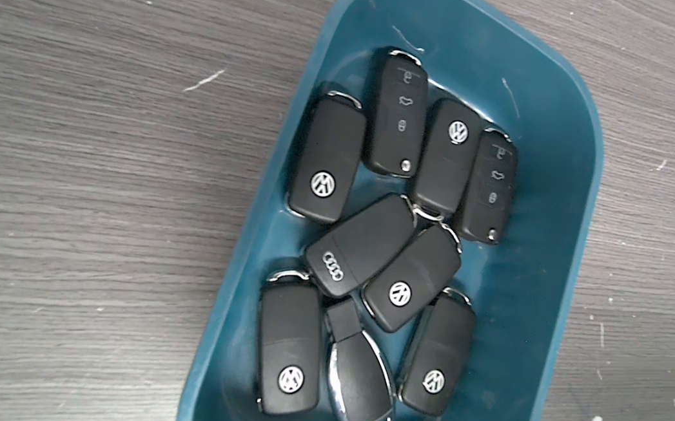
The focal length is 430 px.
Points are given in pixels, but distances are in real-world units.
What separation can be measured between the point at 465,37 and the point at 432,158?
0.063m

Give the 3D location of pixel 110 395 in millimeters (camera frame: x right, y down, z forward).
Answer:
(-111, 85, 214)

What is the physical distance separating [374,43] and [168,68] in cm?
11.1

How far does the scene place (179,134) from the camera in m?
0.229

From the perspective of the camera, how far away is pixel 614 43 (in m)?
0.331

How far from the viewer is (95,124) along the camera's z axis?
0.216m

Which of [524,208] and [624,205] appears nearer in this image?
[524,208]

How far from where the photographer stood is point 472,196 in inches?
10.09

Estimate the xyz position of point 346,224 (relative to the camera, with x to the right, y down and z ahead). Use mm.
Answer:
(5, 7, 230)

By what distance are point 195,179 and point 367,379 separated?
13.7 cm

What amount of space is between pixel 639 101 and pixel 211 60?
32.4 cm

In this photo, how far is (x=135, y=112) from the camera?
0.222 meters

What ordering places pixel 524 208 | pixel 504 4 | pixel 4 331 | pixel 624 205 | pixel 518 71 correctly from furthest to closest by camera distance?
pixel 624 205 → pixel 504 4 → pixel 524 208 → pixel 518 71 → pixel 4 331

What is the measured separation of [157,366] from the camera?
221mm

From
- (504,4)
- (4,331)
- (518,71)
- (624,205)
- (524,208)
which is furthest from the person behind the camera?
(624,205)

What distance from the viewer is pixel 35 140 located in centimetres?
20.9

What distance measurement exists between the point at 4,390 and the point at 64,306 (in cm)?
4.1

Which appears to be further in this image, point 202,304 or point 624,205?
point 624,205

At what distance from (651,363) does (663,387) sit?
0.073 ft

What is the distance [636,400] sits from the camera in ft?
1.058

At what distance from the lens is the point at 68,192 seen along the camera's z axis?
21.2 cm

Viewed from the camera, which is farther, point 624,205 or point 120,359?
point 624,205

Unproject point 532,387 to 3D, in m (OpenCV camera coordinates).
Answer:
(0.100, 0.085, 0.216)
